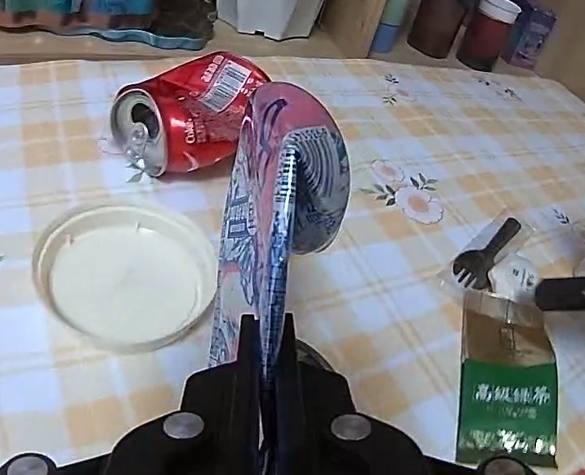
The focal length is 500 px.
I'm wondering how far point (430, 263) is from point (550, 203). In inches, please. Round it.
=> Roughly 7 inches.
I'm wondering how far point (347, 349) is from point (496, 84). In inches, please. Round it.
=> Roughly 20 inches.
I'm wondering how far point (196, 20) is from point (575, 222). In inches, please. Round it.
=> Roughly 18 inches.
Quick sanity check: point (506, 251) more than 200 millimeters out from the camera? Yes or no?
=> Yes
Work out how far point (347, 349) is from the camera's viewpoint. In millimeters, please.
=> I'd say 252 millimeters.
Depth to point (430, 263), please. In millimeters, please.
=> Roughly 315 millimeters.
